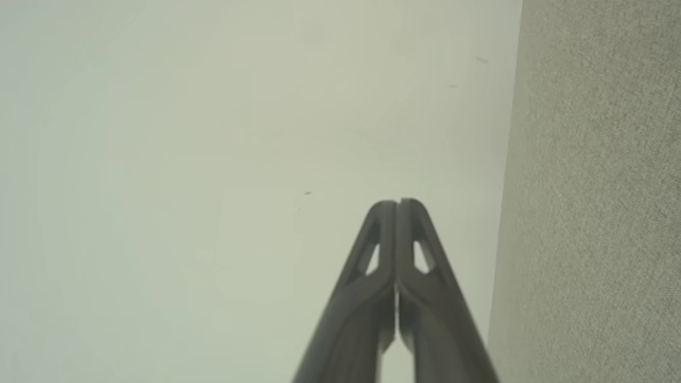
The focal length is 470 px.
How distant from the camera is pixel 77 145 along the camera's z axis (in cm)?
57.2

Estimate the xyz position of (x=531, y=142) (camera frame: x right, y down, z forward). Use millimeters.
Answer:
(160, -42, 373)

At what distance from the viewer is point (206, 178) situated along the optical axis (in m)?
0.58

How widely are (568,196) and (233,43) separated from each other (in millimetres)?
390

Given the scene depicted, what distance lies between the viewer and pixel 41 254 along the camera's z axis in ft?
2.04

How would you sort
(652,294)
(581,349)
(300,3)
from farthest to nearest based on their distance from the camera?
(300,3)
(581,349)
(652,294)

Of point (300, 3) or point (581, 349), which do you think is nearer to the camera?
point (581, 349)

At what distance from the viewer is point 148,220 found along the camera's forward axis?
1.981 feet

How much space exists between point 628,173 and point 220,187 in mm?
472

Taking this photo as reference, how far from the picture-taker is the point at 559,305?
30.6cm

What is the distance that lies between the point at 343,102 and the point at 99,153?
281 millimetres

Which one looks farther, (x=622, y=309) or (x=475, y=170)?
(x=475, y=170)

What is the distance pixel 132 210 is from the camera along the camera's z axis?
599mm

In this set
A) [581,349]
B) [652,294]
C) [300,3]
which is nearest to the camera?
[652,294]

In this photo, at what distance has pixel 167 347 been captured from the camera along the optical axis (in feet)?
2.20

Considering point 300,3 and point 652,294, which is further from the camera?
point 300,3

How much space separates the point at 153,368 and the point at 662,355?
2.161ft

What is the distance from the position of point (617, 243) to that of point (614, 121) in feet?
0.21

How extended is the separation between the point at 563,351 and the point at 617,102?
6.77 inches

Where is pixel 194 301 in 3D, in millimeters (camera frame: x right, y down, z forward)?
(-190, 146, 648)

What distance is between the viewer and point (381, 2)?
510 millimetres

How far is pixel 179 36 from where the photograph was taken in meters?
0.53

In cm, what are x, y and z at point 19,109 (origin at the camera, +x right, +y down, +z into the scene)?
(-34.5, -8.9, 55.9)
